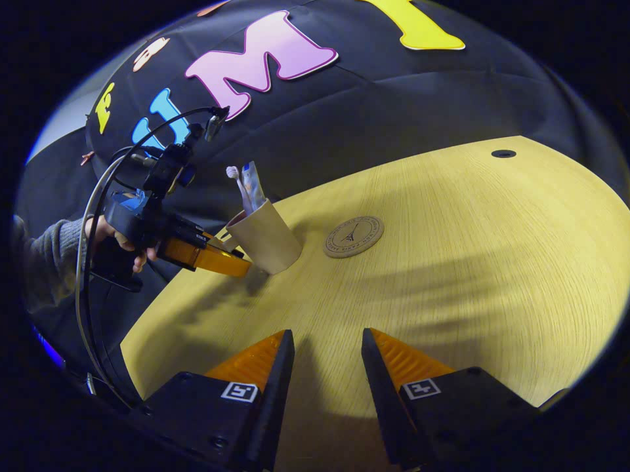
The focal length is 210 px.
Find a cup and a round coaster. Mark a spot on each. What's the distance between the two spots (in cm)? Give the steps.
Cup: pixel (260, 231), depth ≈ 29.1 cm
Round coaster: pixel (356, 233), depth ≈ 30.2 cm
Offset across the image ≈ 13.8 cm
Depth offset = 30.2 − 29.1 = 1.1 cm
Straight-line distance = √(offset across the image² + depth offset²) = √(13.8² + 1.1²) = 13.8 cm
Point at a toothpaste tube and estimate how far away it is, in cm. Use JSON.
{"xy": [248, 172], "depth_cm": 28.8}
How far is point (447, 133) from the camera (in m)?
0.385
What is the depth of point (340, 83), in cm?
34.4
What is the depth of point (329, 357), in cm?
15.5
